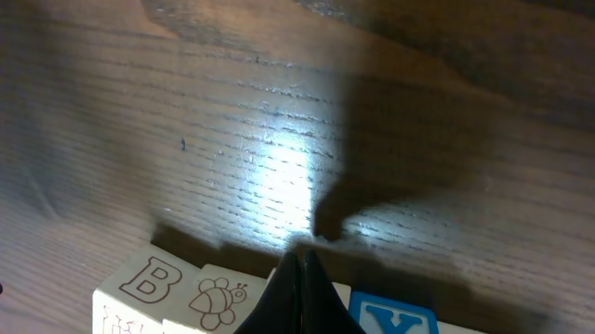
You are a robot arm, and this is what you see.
What's the distance to the spot at pixel (487,257) from the camera position? Reply in plain English.
The depth is 0.091 m.
Can you tell how far the spot at pixel (30,181) is from the camera? Reply in plain English.
Its depth is about 0.140 m.
Measure the straight-line distance from the spot at pixel (446,38) to the bee block near (216,299). Reply in plain English.
Just about 0.113 m.
